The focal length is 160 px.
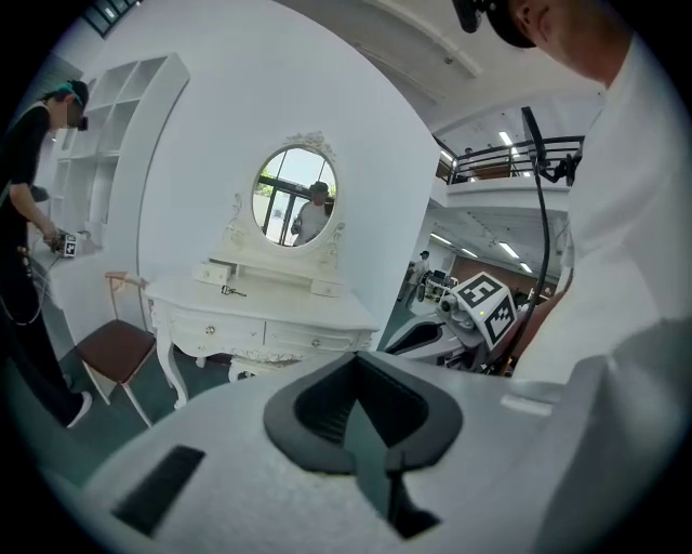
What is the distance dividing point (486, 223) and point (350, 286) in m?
4.59

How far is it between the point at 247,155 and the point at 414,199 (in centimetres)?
127.4

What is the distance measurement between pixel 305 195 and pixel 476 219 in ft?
14.85

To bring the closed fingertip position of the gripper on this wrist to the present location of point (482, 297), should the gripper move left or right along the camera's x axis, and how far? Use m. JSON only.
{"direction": "right", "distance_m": 0.172}

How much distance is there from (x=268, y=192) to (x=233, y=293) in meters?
0.65

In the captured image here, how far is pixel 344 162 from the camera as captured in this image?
3.131ft

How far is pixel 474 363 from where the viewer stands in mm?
186

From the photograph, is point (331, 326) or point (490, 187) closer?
point (331, 326)

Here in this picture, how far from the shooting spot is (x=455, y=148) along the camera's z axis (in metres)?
3.18

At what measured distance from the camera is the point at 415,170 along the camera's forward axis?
1169 mm

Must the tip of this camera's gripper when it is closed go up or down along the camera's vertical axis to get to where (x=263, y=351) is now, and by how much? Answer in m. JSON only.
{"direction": "down", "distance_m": 0.277}

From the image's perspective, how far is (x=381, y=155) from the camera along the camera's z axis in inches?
40.31

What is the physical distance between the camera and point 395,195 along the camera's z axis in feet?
3.84

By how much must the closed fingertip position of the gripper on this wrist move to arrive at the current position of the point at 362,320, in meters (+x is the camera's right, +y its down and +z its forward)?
(0.060, 0.180, 0.720)

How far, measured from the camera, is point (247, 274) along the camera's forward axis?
0.89 metres

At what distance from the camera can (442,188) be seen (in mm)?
3400

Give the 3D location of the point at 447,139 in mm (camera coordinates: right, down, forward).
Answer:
(2436, -3443, 2995)

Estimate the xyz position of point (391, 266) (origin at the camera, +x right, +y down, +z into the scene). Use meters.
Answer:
(0.360, -0.081, 1.363)

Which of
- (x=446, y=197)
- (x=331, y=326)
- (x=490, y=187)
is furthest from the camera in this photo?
(x=446, y=197)

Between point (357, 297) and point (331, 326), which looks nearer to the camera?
point (331, 326)

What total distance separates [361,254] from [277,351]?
33.54 inches

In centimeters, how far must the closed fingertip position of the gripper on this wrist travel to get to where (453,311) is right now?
18.0

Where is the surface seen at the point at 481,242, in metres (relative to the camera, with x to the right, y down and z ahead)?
(4.631, -1.172, 4.755)

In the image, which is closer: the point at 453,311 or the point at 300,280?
the point at 453,311

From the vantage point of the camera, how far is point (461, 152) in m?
3.24

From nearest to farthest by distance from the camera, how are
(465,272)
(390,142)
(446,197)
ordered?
(390,142) < (446,197) < (465,272)

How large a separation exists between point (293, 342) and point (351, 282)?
2.244 ft
